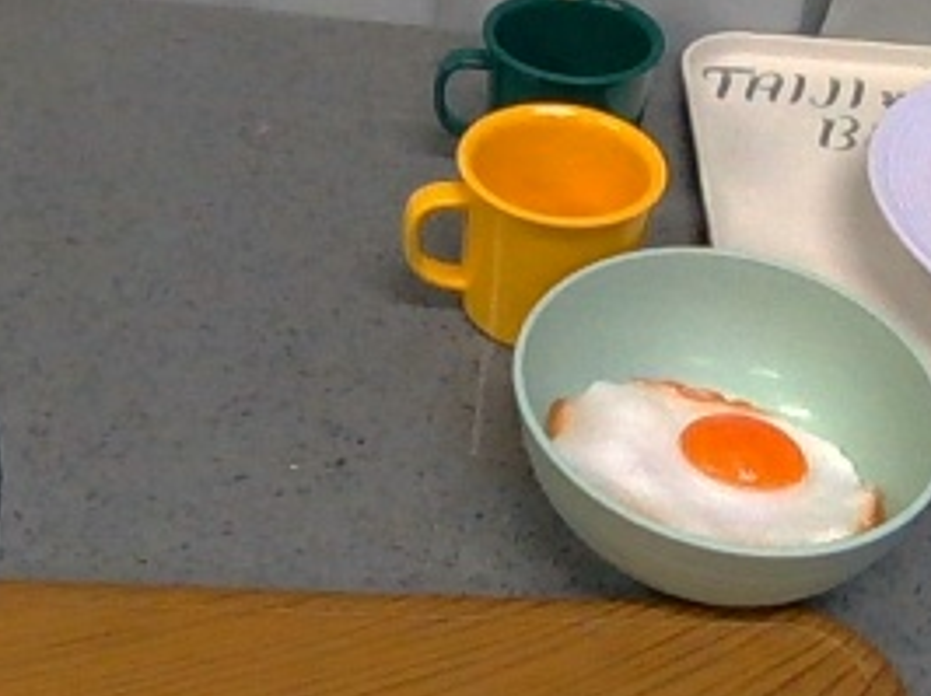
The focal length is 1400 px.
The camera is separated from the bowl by 480 mm.
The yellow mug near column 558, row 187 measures 88 mm across.
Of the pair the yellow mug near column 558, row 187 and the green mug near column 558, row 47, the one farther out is the green mug.
